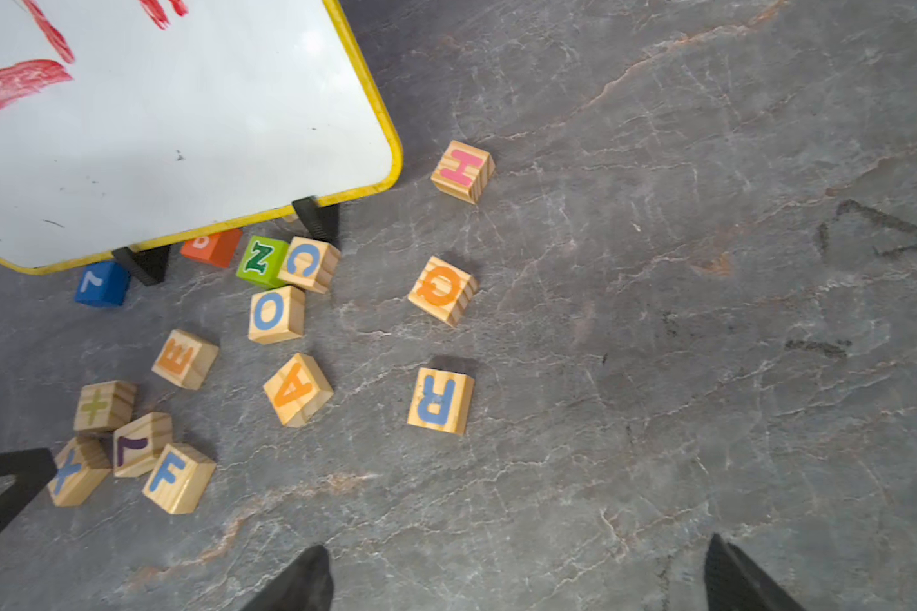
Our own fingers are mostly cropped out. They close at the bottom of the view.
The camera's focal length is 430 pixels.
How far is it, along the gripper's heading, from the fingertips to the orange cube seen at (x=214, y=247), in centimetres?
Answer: 23.4 cm ahead.
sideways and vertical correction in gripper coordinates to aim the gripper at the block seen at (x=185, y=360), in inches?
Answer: Aligning the claw with the block seen at (x=185, y=360) in the gripper frame takes 8.7 in left and 2.3 in down.
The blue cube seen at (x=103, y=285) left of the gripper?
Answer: Yes.
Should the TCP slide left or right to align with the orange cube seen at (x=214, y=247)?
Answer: Left, as far as I can tell.
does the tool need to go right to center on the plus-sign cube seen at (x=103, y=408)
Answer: No.
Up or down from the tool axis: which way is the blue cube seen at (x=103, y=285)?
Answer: To aim directly at the blue cube seen at (x=103, y=285), the end effector must shift, in its own frame, down.
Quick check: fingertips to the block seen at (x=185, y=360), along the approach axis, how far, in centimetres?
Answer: Roughly 18.1 cm ahead of the tips.
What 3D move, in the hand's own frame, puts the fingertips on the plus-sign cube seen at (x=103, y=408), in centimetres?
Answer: Go 27.9 cm left, 8.9 cm down and 17.1 cm forward.
